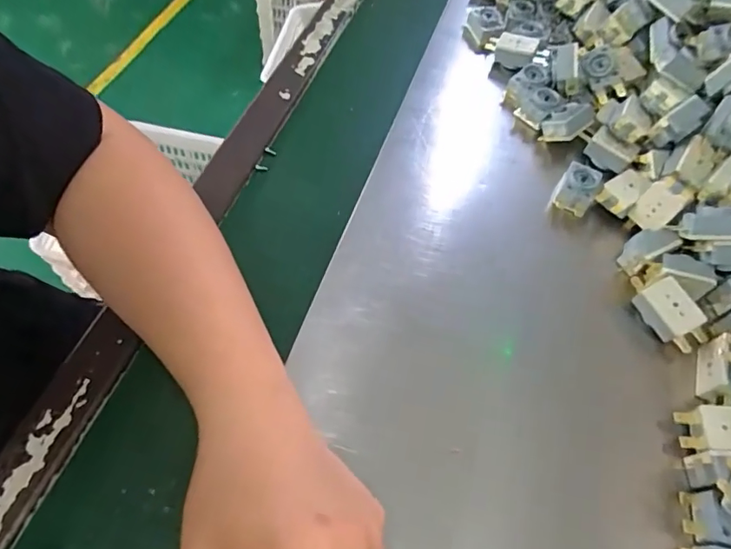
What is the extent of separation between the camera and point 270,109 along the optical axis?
50.5 centimetres

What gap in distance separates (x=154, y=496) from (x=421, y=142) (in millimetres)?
337

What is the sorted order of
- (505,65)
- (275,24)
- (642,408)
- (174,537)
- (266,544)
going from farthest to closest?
1. (275,24)
2. (505,65)
3. (642,408)
4. (174,537)
5. (266,544)

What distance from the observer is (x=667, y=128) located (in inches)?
15.49

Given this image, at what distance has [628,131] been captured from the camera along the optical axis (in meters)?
0.41

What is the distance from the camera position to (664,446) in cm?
31.8

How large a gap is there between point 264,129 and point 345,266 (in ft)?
0.74

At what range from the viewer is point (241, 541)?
205 mm

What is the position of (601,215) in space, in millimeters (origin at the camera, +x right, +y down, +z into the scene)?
(193, -48, 410)

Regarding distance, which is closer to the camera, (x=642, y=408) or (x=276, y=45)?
(x=642, y=408)

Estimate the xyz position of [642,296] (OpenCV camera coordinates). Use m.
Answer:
(0.191, 0.015, 0.346)

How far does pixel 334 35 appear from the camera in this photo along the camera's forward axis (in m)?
0.55

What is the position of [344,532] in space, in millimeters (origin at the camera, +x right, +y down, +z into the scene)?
(-9, 107, 209)

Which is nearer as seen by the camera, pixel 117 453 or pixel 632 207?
pixel 117 453

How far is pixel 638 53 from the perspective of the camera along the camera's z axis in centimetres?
47.2

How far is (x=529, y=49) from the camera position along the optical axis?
484mm

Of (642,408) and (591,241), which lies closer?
(642,408)

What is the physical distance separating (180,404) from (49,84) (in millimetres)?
216

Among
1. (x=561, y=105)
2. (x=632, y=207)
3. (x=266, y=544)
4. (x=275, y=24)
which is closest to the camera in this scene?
(x=266, y=544)

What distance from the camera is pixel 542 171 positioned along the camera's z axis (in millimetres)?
427

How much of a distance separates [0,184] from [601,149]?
1.429ft

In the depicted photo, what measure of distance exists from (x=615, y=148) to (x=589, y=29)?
144 millimetres

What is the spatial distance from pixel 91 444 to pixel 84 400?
28 millimetres
